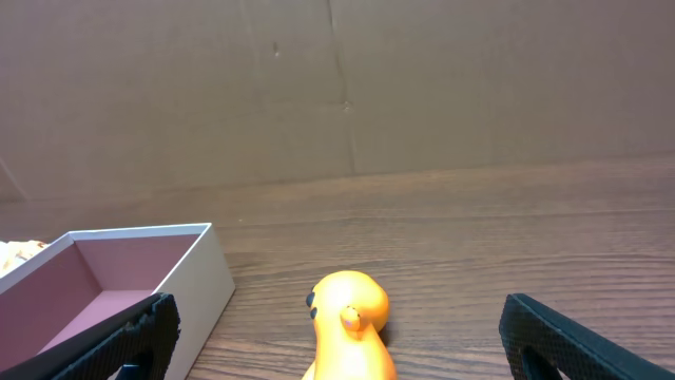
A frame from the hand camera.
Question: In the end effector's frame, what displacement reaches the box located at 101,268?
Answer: left by 28.1 cm, down by 18.5 cm and forward by 25.7 cm

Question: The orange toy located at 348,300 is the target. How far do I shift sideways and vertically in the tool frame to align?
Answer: right by 1.1 cm and down by 12.6 cm

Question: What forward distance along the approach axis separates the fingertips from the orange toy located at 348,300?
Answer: around 14.2 cm

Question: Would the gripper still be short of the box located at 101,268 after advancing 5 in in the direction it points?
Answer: yes

